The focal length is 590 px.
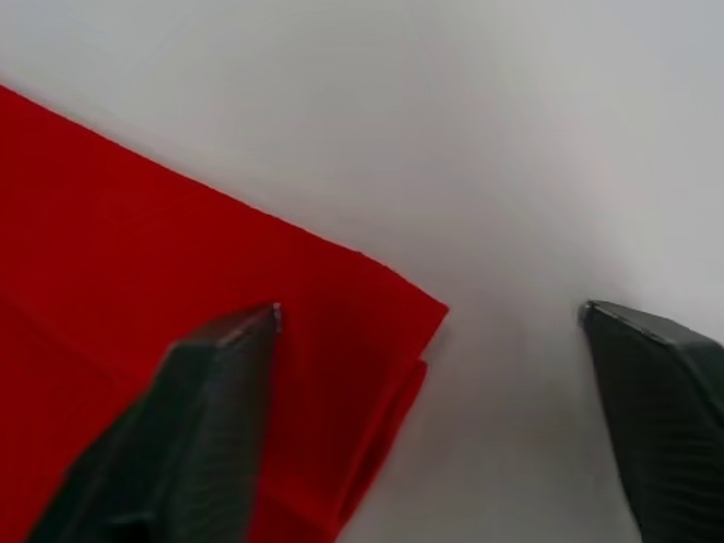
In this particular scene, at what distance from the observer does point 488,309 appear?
10.6cm

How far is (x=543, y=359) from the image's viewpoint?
0.336 feet

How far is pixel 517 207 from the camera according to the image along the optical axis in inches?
4.37

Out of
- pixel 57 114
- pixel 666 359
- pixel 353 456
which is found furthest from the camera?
pixel 57 114

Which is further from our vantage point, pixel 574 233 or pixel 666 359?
pixel 574 233

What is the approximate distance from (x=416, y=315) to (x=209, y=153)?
0.061 m

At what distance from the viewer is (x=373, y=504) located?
0.097 m

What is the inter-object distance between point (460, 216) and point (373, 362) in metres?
0.033

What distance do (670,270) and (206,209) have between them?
0.090 metres

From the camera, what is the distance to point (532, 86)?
116 millimetres

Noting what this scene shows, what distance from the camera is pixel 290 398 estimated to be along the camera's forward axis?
10.2 cm

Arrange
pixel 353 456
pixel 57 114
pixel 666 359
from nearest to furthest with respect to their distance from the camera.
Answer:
pixel 666 359, pixel 353 456, pixel 57 114

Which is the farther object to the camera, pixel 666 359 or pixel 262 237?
pixel 262 237

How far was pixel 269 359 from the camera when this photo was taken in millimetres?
96

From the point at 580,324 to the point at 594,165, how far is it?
0.031 meters

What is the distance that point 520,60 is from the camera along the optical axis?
4.66 inches

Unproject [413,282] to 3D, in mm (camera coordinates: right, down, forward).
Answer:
(10, 2, 110)

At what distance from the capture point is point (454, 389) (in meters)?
0.103

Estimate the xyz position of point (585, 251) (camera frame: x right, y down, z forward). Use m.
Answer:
(0.041, -0.004, 0.106)

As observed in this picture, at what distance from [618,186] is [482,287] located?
0.032m

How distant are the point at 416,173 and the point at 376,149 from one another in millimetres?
11

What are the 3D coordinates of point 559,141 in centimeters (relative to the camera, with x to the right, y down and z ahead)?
(3.9, -2.5, 11.2)

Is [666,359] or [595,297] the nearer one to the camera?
[666,359]
